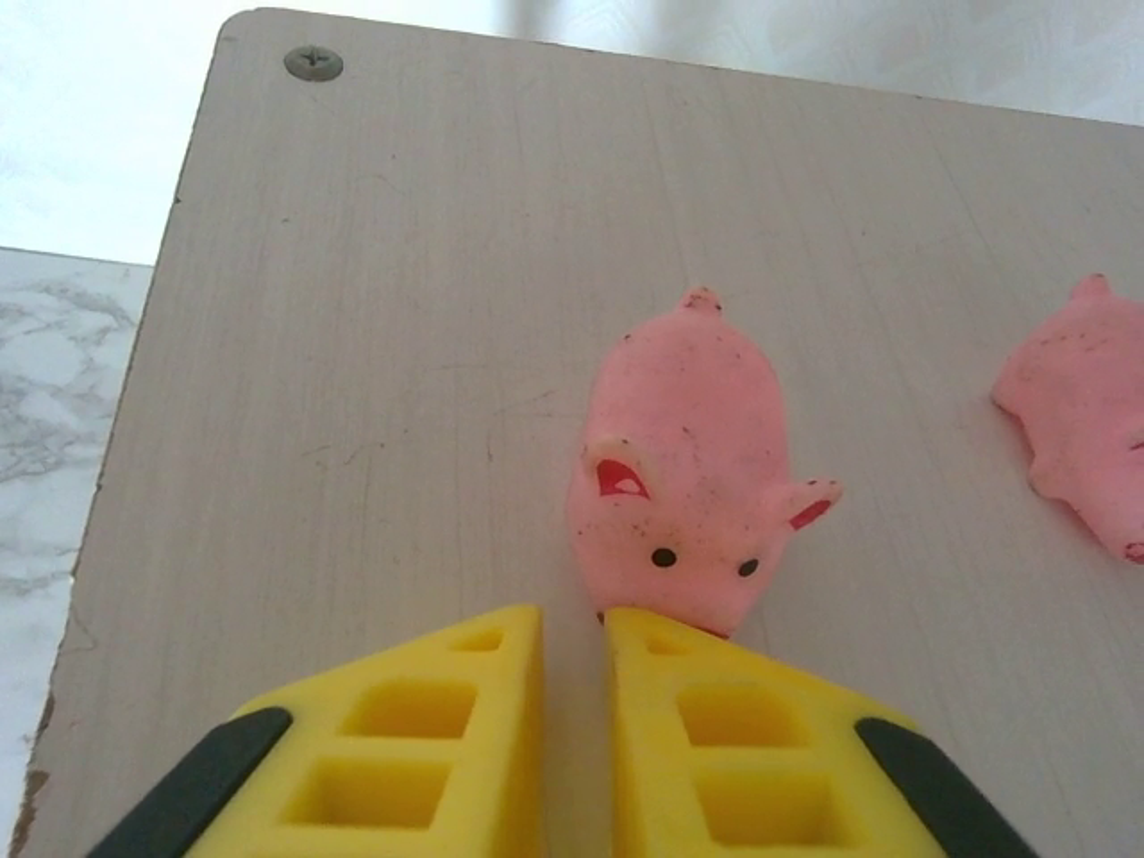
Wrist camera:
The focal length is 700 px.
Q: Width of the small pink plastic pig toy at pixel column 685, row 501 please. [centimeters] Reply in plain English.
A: My estimate is 3.4 cm.
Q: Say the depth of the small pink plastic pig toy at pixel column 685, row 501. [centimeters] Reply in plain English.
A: About 8.3 cm from the camera.
